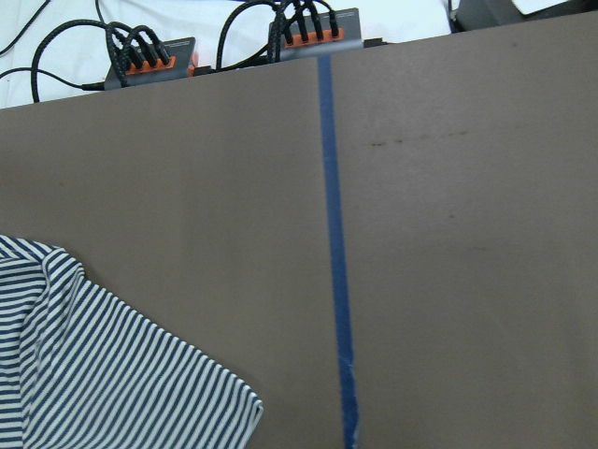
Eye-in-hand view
A string stretched from the point at <265, 123> to the point at <139, 307> would measure 16 centimetres.
The z-distance from the camera to the point at <265, 123> is 33 centimetres.
From where the picture was taken, the point at <13, 78> is about 53 centimetres away.
In this image, the depth of the point at <385, 378> is roughly 27 centimetres.
Between the point at <139, 307> and the point at <561, 350>, the more distant from the lens is the point at <139, 307>.
